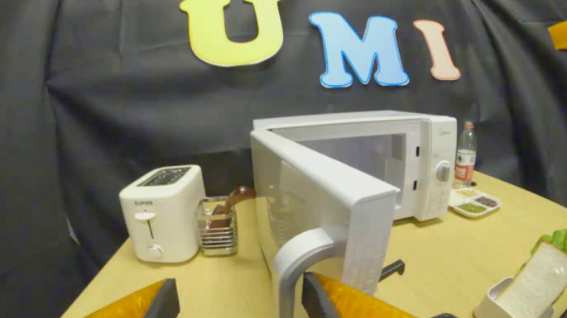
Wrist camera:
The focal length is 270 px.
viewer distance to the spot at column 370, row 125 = 50.0 cm
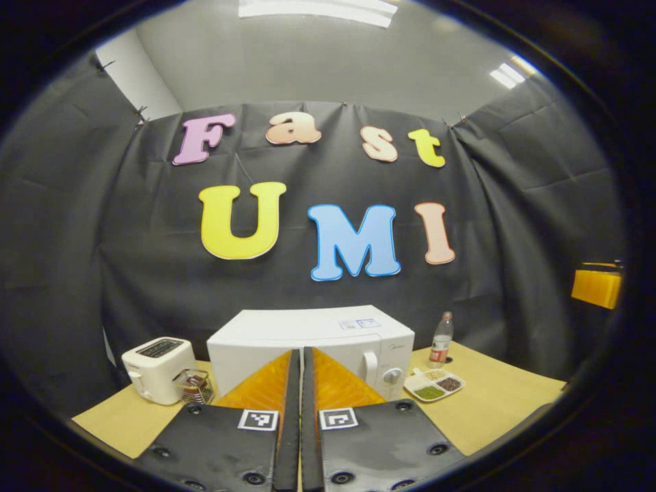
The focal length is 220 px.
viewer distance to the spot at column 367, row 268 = 86.1 cm
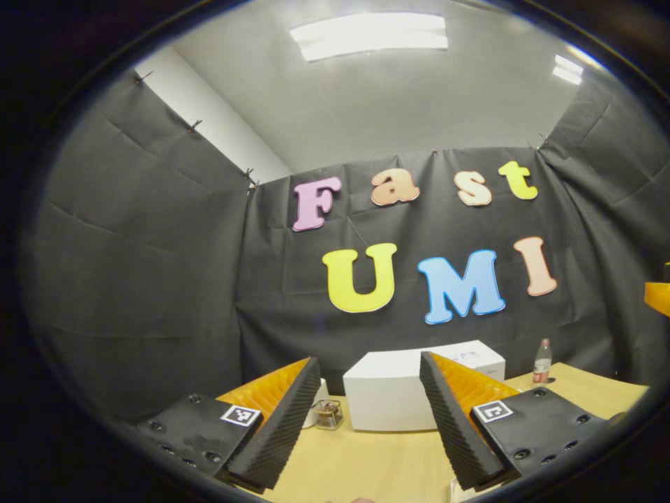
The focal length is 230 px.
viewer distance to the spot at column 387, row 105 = 186.4 cm
